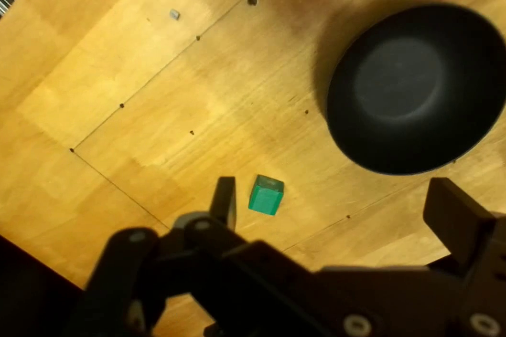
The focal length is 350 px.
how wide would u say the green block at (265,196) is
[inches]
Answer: 1.6
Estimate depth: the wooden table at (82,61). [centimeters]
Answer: 39.6
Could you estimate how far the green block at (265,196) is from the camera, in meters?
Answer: 0.452
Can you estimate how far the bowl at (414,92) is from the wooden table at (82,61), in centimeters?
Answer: 37.9
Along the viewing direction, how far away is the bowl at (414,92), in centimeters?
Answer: 39.8
